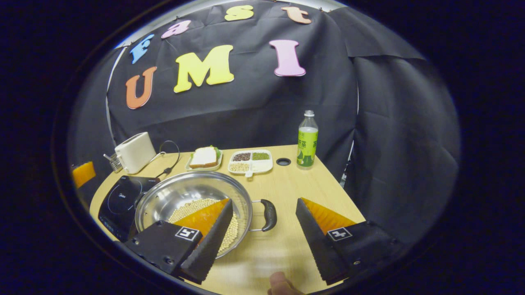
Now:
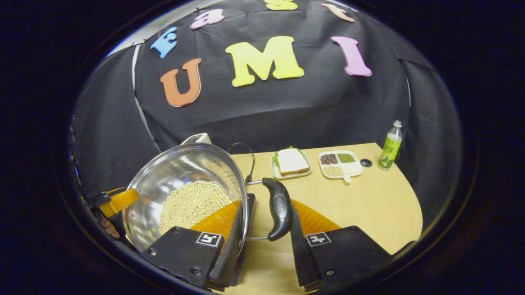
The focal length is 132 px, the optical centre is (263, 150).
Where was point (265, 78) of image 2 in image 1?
[199, 84]
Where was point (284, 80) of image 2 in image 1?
[215, 86]
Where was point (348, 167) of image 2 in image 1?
[258, 164]
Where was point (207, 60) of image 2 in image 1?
[161, 68]
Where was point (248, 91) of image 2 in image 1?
[186, 96]
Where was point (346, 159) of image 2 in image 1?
[260, 157]
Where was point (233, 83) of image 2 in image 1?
[175, 90]
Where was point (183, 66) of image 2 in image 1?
[143, 73]
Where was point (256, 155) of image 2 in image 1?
[187, 153]
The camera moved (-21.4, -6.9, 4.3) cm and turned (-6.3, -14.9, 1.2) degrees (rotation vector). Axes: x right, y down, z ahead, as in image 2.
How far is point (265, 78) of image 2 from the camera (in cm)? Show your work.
Match in image 1: (199, 84)
Lens distortion: too large to triangulate
Depth by eye ≈ 56.7 cm
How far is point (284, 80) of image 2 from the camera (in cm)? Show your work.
Match in image 1: (215, 86)
Lens distortion: too large to triangulate
Depth by eye ≈ 56.2 cm
